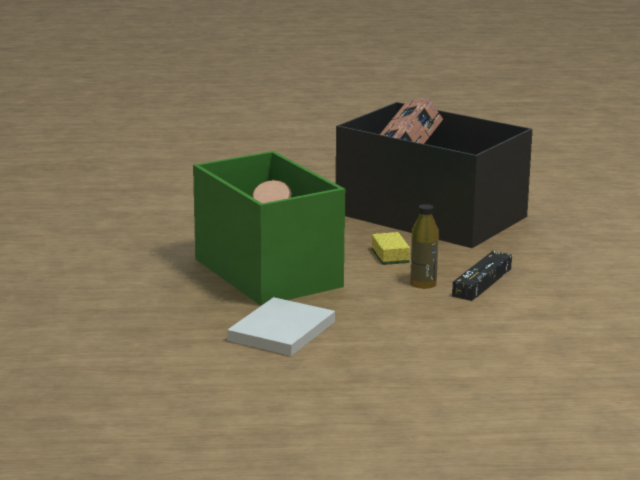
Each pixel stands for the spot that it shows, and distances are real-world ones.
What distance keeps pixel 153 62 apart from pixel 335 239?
2.00 metres

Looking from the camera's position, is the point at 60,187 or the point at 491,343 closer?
the point at 491,343

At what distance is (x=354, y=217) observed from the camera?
11.601 ft

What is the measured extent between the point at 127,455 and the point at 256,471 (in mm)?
222

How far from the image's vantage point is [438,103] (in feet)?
14.69

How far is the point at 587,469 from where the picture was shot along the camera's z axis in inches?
95.96

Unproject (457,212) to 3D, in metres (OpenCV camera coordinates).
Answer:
(0.311, -0.062, 3.356)

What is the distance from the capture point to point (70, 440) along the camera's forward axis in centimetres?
251.6

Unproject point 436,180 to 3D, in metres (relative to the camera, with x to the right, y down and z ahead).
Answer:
(0.264, -0.135, 3.365)

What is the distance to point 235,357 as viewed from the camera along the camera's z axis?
2822 millimetres

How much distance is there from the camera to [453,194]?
3349 mm

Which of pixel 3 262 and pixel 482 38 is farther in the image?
pixel 482 38

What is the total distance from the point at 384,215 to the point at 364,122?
0.818 ft

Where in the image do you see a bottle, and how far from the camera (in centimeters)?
(424, 250), 311.0 centimeters

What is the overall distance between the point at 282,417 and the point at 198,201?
761mm

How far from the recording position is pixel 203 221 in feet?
10.55

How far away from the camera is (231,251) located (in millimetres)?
3123

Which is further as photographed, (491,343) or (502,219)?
(502,219)

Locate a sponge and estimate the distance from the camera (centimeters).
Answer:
(390, 248), 325.5 centimeters
